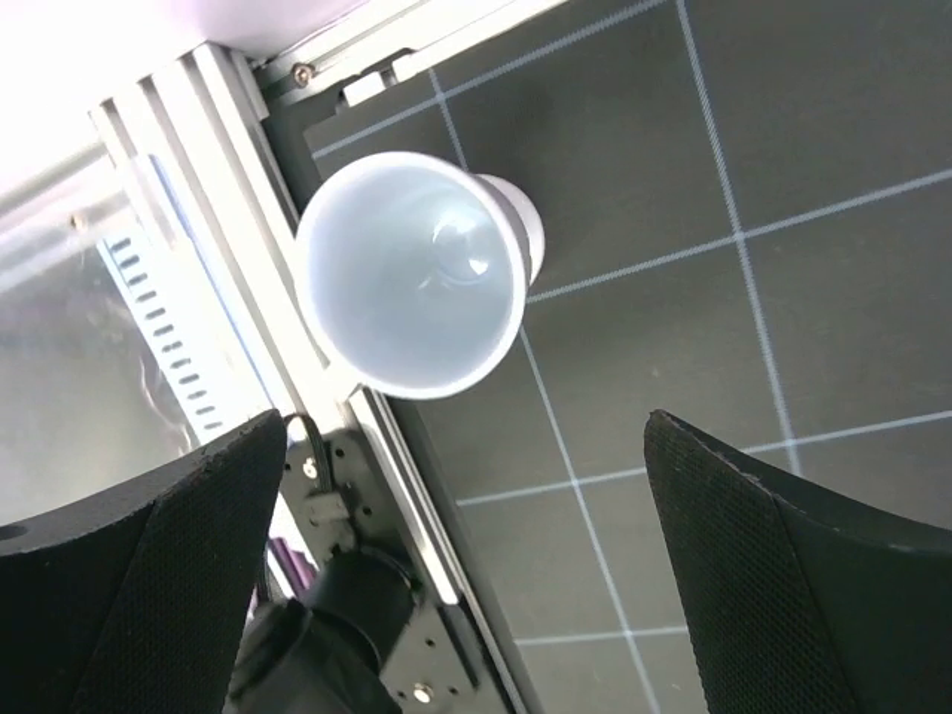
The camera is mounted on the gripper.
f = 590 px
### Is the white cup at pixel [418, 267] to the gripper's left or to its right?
left

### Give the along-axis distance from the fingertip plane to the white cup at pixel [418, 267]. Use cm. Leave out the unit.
12.1

